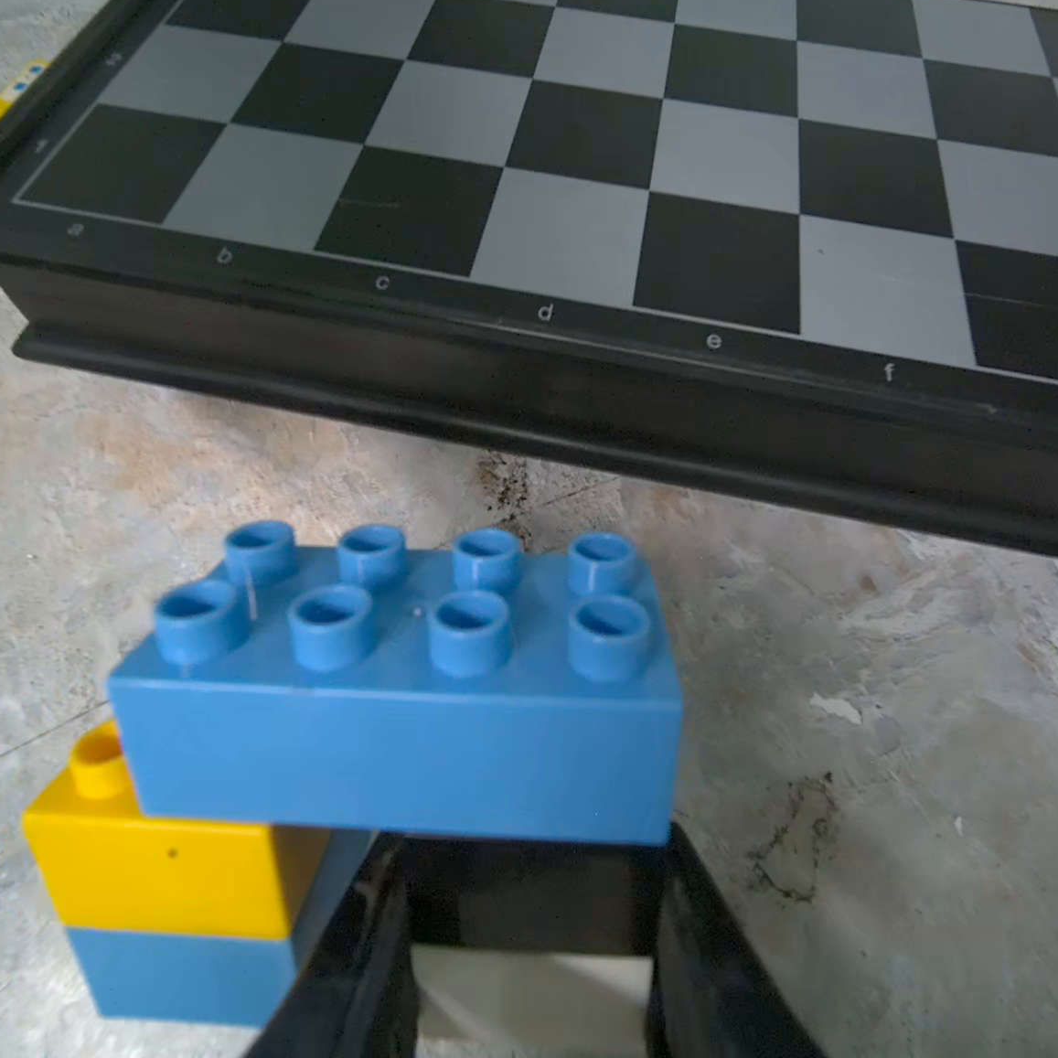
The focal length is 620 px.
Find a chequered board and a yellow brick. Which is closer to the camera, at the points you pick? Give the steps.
Chequered board: at (903, 176), depth ~ 16.7 cm
Yellow brick: at (135, 872), depth ~ 8.0 cm
Depths: 8.0 < 16.7
Closer: yellow brick
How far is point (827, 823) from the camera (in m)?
0.132
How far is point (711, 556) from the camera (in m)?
0.156
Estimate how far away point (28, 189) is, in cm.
15.3
